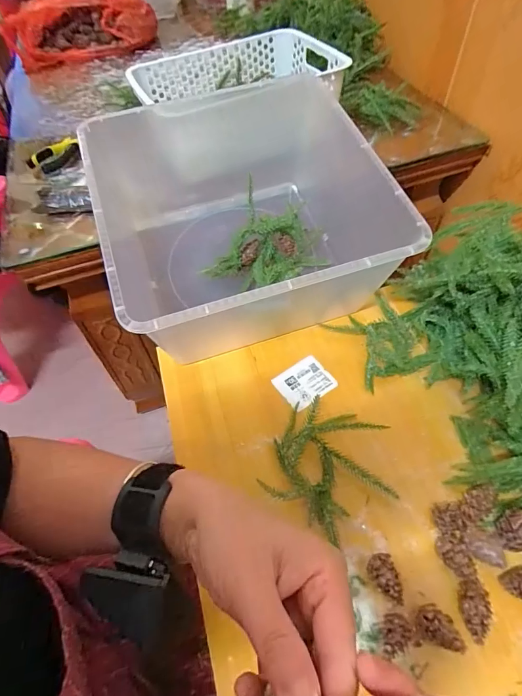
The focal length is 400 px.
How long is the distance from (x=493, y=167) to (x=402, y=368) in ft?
1.664

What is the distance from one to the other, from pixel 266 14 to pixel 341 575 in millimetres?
1265

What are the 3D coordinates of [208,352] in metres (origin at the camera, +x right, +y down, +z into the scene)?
(-0.062, 0.005, 0.467)

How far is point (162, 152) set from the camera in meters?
0.577

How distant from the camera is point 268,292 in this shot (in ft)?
1.128

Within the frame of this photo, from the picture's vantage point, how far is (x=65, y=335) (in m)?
1.199

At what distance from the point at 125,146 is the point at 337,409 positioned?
47.4 centimetres

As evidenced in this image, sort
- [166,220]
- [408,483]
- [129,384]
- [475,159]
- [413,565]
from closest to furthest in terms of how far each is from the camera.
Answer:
[413,565]
[408,483]
[166,220]
[475,159]
[129,384]

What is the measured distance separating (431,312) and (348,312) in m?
0.093

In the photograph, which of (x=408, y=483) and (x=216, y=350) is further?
(x=216, y=350)

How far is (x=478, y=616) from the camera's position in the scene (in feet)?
1.001

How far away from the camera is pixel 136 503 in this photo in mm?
243

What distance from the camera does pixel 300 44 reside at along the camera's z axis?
68.3 cm

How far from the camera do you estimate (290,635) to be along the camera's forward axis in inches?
6.63

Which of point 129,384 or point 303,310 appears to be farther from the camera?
point 129,384

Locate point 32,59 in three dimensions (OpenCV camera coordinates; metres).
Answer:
(-0.598, -0.756, 1.005)

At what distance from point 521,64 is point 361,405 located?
0.588 m

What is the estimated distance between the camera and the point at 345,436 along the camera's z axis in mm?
399

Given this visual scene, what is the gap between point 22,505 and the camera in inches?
10.53

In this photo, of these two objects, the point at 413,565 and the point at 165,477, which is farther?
the point at 413,565

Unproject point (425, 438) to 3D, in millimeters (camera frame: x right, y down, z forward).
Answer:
(164, 90, 403)

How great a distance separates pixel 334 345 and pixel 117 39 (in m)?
1.086

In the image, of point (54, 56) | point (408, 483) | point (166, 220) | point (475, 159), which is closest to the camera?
point (408, 483)
